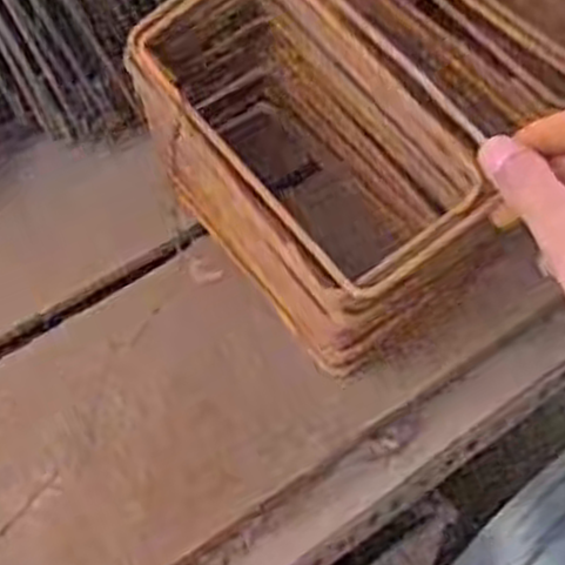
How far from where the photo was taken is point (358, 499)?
538 millimetres

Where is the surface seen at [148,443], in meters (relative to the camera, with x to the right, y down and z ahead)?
(-0.075, 0.089, 0.529)

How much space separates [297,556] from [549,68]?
29.3 cm

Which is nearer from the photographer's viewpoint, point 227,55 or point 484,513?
point 227,55

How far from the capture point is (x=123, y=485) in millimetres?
511

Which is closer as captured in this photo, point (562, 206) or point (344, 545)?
point (562, 206)

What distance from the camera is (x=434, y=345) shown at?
1.760 feet

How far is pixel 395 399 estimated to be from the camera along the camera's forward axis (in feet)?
1.756

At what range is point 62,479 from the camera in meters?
0.506

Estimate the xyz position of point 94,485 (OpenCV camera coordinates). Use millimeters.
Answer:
(-101, 109, 508)

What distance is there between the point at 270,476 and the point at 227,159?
172 mm

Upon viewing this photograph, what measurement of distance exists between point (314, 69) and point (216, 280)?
0.142 meters

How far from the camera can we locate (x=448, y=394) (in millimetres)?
548

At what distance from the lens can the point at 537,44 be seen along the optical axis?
0.503m

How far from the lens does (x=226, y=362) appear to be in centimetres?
55.8

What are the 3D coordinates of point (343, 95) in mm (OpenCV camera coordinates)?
(35, -108, 543)

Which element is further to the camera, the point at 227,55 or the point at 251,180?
the point at 227,55

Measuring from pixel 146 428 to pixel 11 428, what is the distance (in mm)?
78

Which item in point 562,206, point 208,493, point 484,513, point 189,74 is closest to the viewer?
point 562,206

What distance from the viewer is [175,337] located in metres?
0.570

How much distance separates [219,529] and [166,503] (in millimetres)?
32

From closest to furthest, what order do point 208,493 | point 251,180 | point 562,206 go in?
point 562,206 < point 251,180 < point 208,493

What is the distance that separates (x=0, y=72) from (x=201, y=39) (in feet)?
0.478
